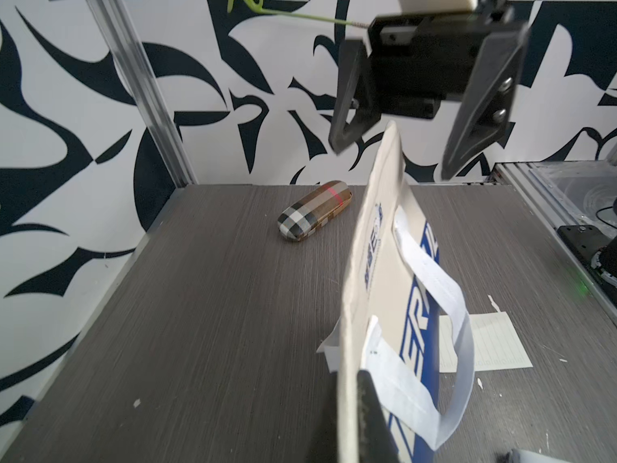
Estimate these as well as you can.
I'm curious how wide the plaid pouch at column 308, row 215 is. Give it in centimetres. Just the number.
6.0

